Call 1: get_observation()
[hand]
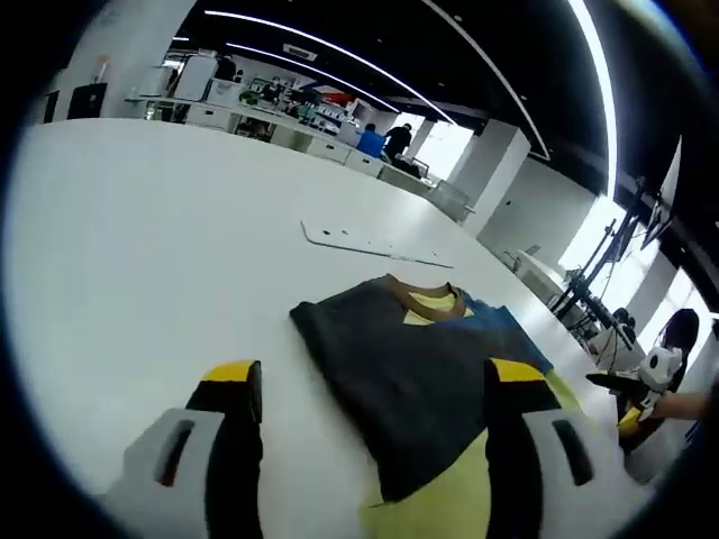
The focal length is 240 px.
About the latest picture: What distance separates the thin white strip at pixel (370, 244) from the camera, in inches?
roughly 13.9 in
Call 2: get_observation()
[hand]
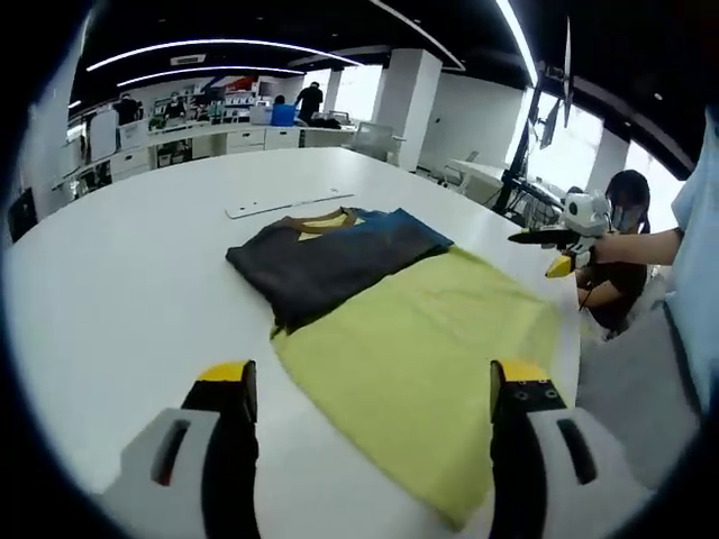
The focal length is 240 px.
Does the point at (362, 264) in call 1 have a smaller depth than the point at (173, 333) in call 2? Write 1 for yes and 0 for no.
0
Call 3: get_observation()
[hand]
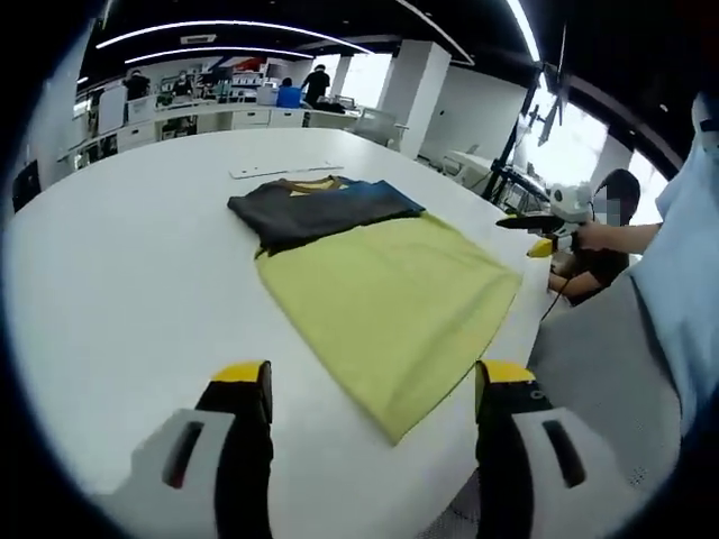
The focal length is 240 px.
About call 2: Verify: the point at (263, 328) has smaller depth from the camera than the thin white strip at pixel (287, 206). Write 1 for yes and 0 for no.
1
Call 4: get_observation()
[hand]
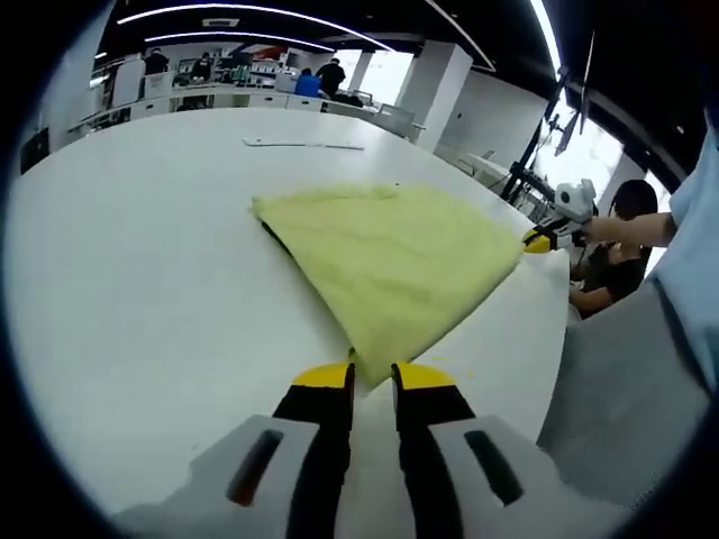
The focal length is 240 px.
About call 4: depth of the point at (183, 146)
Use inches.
roughly 12.0 in
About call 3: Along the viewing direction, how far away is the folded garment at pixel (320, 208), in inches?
roughly 14.5 in
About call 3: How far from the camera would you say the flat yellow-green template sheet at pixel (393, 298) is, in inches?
roughly 10.4 in
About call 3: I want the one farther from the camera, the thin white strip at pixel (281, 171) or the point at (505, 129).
the point at (505, 129)
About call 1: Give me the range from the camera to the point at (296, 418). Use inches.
roughly 4.3 in
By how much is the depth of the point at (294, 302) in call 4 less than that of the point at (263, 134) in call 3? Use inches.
23.9 in
